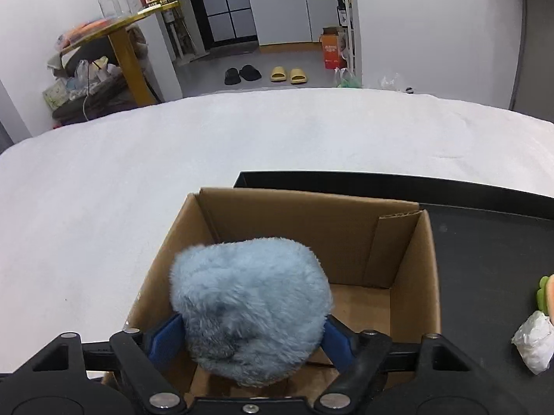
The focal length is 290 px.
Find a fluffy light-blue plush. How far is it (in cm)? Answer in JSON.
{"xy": [249, 302], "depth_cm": 11.4}
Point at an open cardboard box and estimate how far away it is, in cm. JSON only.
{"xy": [414, 263], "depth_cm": 15.7}
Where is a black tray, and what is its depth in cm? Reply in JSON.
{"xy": [484, 255], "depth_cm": 21.5}
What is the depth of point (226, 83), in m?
1.758
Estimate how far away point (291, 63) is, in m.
1.844
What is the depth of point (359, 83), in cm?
118.9
